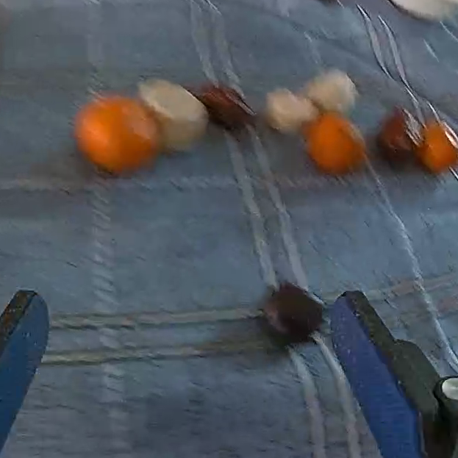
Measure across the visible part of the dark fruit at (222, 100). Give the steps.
True size ≈ 2.9 cm
Edge pixels: (214, 85), (239, 129)
Apparent size = sqrt((239 - 214)^2 + (129 - 85)^2) = 51 px
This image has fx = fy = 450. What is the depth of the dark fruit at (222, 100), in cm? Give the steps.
Depth = focal length * true size / apparent size = 450 * 2.9 / 51 = 25.6 cm
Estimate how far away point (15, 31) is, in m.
0.271
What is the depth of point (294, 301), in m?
0.168
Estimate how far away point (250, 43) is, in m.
0.305
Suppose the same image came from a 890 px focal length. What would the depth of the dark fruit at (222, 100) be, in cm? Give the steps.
Depth = focal length * true size / apparent size = 890 * 2.9 / 51 = 50.6 cm
